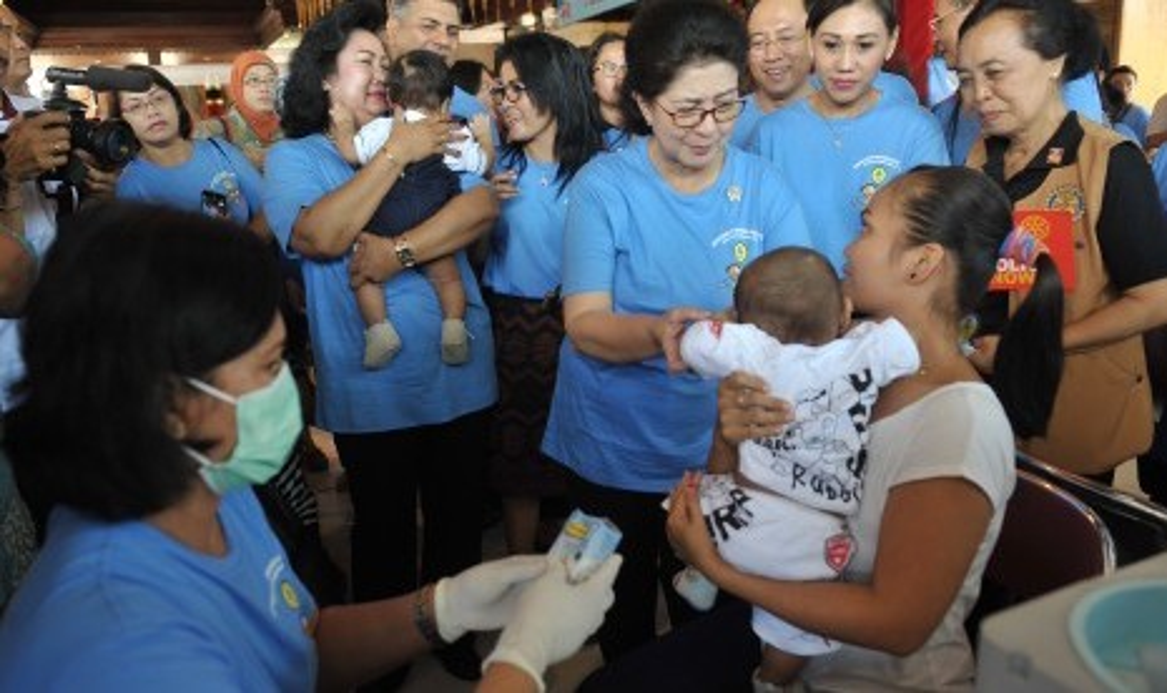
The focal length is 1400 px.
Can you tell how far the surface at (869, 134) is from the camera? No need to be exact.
242 centimeters

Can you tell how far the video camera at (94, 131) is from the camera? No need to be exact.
257 centimeters

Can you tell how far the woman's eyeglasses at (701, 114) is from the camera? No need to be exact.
200 centimeters

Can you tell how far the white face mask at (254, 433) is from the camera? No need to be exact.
150 centimeters

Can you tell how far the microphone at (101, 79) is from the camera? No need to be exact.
250 centimeters

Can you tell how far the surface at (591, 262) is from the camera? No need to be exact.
202 centimeters

